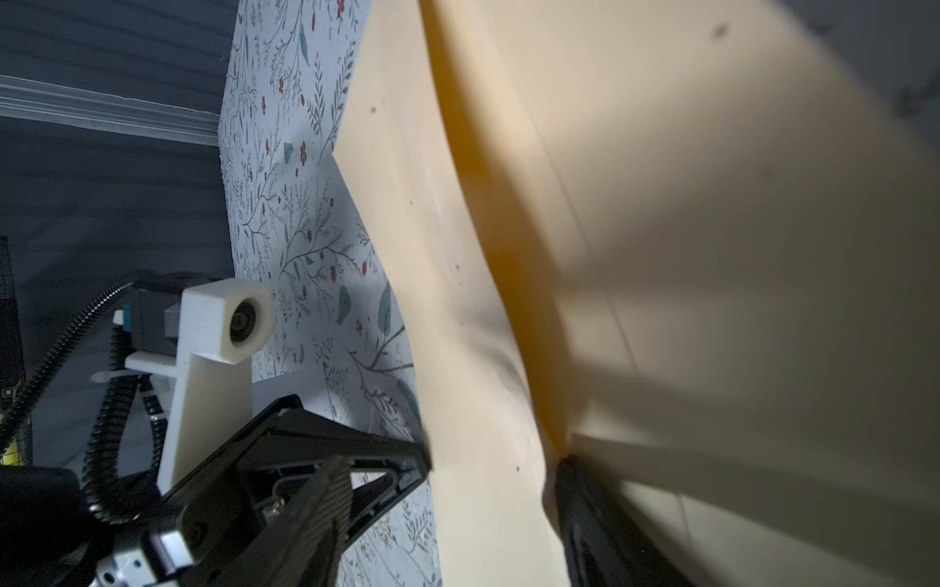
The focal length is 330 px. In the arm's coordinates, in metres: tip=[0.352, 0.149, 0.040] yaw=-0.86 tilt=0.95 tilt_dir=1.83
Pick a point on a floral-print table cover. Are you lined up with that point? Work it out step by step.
Floral-print table cover: pixel (301, 245)
Where the gripper would land if lowered straight down: (516, 438)
Gap right in the picture ≈ -0.238 m
Gap up in the picture ≈ 0.064 m
Picture right, in the arm's axes = (cos(yaw), sin(yaw)) = (cos(-0.86), sin(-0.86)) = (0.652, -0.758)
Picture up, in the arm's axes = (-sin(yaw), cos(yaw)) = (0.758, 0.652)
Move = gap right * picture right + gap up * picture up = -0.238 * (0.652, -0.758) + 0.064 * (0.758, 0.652) = (-0.107, 0.222) m
Goal = tip + move = (0.352, 0.149) + (-0.107, 0.222) = (0.245, 0.371) m
Length of the move = sqrt((-0.107)^2 + 0.222^2) = 0.246 m
Lined up (within 0.02 m)? 0.246 >= 0.02, so no
